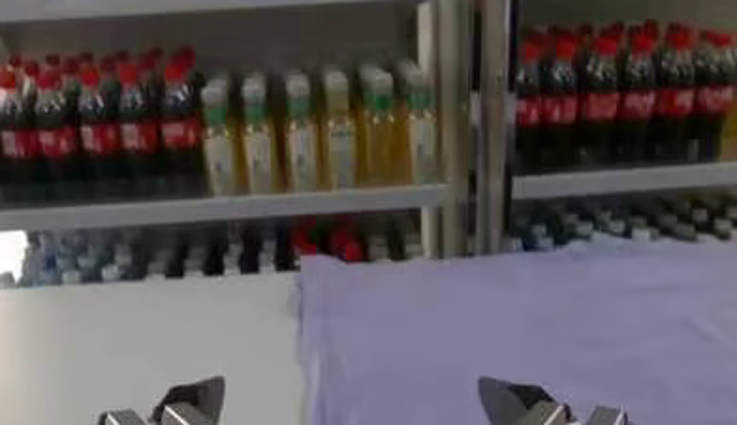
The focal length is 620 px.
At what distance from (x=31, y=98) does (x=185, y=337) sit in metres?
0.757

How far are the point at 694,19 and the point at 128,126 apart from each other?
1.273 metres

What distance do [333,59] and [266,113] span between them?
21.3 centimetres

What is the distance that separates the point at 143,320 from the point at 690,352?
427mm

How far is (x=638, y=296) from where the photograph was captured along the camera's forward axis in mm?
543

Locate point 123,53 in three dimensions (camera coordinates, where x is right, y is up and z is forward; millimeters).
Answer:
(-486, 313, 1195)

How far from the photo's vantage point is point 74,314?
515 millimetres

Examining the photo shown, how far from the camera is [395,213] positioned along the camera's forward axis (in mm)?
1382

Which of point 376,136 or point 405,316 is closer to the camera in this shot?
point 405,316

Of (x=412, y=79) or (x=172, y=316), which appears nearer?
(x=172, y=316)

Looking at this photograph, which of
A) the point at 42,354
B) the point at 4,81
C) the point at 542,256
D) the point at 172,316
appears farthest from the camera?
the point at 4,81

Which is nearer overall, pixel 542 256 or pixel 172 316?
pixel 172 316

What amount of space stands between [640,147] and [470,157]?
0.363 m

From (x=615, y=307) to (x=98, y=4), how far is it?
2.958ft

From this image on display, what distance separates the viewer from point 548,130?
116.7 centimetres

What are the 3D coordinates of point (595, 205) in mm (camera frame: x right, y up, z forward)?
(494, 13, 1397)

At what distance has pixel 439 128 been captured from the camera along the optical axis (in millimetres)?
1138

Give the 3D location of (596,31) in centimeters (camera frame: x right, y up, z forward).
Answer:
(50.6, 40.3, 143.2)

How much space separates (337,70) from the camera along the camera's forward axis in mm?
1174

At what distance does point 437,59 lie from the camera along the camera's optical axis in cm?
110.3

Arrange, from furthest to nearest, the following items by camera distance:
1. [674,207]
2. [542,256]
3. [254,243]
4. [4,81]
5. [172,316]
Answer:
[674,207] → [254,243] → [4,81] → [542,256] → [172,316]

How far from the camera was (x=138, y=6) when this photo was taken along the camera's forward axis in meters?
1.002

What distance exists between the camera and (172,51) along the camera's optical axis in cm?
130.2
